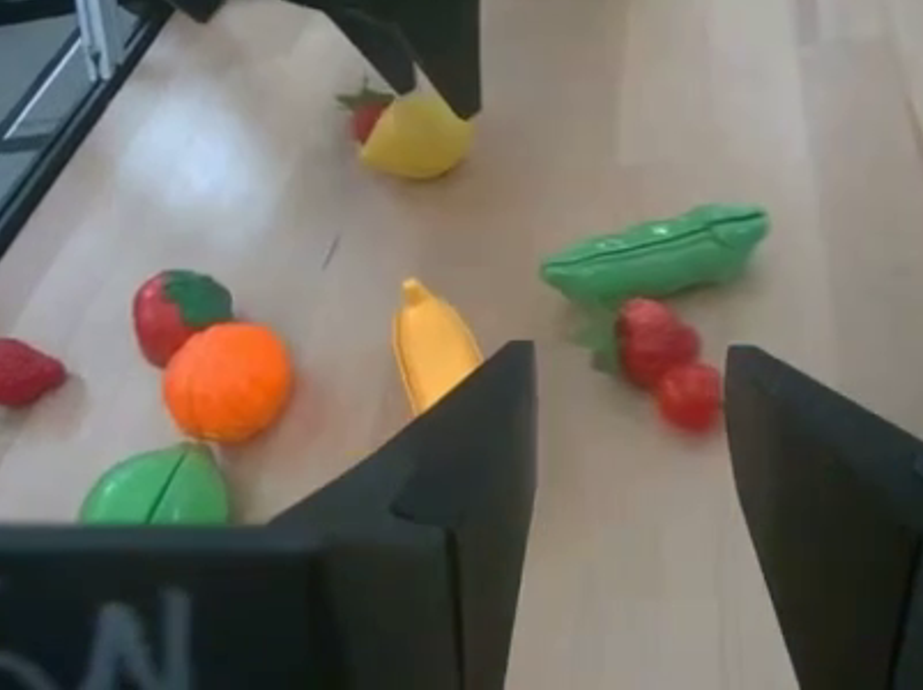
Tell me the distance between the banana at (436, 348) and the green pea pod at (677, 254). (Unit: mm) 104
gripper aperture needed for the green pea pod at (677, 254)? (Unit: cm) 3.2
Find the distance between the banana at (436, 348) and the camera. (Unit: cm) 29.2
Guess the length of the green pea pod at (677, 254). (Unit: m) 0.092
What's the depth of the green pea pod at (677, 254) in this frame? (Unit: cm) 30.5
